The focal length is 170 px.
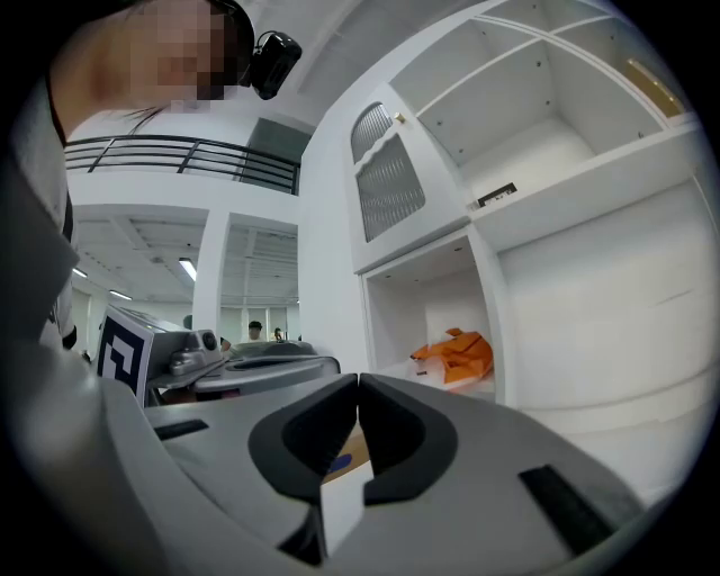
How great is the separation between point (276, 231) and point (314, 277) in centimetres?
100.6

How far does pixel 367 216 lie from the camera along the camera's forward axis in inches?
15.04

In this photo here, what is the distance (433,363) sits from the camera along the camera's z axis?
8.02 inches

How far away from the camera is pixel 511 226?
0.697 ft

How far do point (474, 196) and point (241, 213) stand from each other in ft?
6.052

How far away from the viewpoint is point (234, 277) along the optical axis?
2.893 metres

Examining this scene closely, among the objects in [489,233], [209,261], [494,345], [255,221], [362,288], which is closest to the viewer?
[494,345]

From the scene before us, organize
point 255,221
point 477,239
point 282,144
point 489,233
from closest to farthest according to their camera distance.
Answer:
point 477,239
point 489,233
point 255,221
point 282,144

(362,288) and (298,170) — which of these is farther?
(298,170)

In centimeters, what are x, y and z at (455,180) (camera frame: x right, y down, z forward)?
(15.0, -17.1, 22.4)

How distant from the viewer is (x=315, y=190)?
140.0 centimetres

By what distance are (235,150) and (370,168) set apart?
2742 mm

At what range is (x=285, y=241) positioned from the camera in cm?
221.5

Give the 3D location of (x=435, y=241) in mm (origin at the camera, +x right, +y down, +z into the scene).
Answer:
(120, -75, 253)

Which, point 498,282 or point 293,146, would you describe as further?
point 293,146

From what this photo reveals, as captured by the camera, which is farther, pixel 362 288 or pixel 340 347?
pixel 340 347

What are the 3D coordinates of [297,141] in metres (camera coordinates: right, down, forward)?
(-1.260, -2.937, 2.655)

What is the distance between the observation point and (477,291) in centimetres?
36.1

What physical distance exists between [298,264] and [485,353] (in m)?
1.657

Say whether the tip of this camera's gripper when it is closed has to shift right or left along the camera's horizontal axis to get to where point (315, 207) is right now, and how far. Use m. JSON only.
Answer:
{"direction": "left", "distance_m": 0.379}

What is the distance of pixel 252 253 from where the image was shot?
2.255 meters

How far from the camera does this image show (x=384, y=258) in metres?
0.328

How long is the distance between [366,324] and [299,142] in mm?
3977

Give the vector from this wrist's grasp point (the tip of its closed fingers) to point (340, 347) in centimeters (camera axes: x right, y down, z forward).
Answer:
(-10.4, 26.7, 78.6)

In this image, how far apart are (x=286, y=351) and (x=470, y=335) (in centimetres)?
74.4

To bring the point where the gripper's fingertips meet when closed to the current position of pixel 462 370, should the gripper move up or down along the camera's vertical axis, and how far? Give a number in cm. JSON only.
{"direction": "down", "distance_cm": 5.6}

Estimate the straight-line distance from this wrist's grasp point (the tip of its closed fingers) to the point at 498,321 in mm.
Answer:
195
